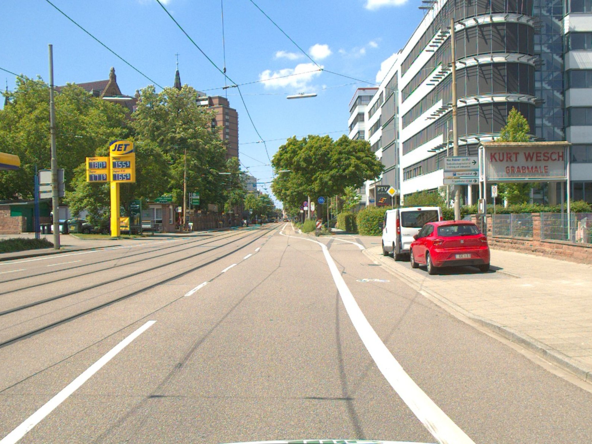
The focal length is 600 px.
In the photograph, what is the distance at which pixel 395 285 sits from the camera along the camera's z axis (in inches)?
574

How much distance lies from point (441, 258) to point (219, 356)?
35.7 ft

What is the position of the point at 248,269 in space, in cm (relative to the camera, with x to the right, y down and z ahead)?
(-153, 144, 1912)

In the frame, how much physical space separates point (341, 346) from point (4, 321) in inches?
220

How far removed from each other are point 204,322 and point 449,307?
4.64m

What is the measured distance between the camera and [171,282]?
15186 millimetres

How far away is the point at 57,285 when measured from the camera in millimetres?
15098

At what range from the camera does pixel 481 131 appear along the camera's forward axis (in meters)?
49.1

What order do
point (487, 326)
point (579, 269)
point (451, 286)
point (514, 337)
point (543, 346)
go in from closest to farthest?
point (543, 346)
point (514, 337)
point (487, 326)
point (451, 286)
point (579, 269)

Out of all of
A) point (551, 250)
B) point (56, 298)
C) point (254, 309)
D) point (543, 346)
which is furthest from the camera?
point (551, 250)

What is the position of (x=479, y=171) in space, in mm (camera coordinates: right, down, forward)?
(8809, -2304, 28553)

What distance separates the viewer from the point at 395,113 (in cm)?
7672

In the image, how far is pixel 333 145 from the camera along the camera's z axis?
5615 centimetres

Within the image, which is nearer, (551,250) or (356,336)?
(356,336)

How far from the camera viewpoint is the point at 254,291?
13124 mm

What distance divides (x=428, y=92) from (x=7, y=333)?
5646 cm

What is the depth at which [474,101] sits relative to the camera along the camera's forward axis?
49397 mm

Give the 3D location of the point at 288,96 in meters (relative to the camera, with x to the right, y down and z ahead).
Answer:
(-0.44, -6.73, 33.66)

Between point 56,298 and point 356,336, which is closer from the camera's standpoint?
point 356,336

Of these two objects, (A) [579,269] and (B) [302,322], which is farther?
(A) [579,269]

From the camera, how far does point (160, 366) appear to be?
6301 mm

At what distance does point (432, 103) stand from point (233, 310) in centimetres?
5206

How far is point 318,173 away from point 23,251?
88.0ft
